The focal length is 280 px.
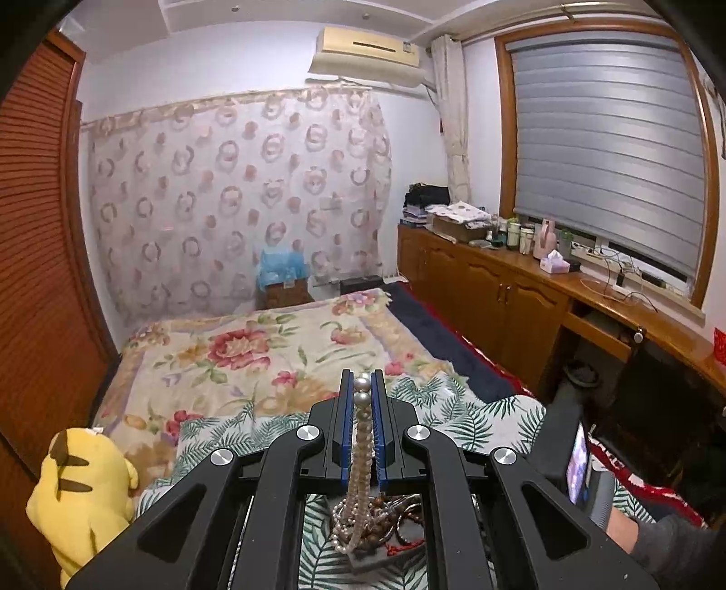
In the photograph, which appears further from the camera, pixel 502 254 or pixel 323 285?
pixel 323 285

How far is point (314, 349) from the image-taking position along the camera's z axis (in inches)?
42.63

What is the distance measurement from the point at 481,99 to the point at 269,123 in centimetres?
156.0

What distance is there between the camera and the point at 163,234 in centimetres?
150.7

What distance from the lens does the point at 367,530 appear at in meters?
0.23

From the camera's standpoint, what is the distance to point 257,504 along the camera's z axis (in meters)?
0.05

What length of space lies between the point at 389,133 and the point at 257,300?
1.66m

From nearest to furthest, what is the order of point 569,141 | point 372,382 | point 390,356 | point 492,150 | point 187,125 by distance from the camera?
1. point 372,382
2. point 390,356
3. point 569,141
4. point 187,125
5. point 492,150

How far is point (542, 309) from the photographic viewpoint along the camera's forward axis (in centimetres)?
118.3

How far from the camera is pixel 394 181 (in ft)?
6.79

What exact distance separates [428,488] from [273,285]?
6.093ft

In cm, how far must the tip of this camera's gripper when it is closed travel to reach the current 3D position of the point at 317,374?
84.3

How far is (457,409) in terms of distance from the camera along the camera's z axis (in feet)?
2.45

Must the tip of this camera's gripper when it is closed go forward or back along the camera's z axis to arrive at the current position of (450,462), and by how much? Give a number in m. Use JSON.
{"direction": "back", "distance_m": 0.066}

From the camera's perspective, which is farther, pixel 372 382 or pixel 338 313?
pixel 338 313

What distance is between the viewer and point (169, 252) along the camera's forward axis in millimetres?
1576

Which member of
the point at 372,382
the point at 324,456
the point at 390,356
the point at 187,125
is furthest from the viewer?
the point at 187,125

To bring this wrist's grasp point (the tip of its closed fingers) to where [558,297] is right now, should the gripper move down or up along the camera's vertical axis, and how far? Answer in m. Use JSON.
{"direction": "up", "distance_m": 0.087}

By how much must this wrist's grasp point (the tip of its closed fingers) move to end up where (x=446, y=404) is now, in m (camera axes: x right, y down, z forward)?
(0.244, 0.245, 0.628)

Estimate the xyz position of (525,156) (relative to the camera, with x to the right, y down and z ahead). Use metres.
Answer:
(1.111, -1.038, 1.459)

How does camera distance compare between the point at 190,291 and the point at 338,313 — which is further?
the point at 190,291

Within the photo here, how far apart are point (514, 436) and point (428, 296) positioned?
176.7 cm

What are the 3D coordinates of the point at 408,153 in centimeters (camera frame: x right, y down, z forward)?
(36.9, -126.4, 200.5)

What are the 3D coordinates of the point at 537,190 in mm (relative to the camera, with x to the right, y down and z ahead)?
(1159, -787, 1467)

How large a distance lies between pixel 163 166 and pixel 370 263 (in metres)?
1.76

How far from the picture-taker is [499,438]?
1.200ft

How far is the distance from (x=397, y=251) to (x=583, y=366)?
1.71 m
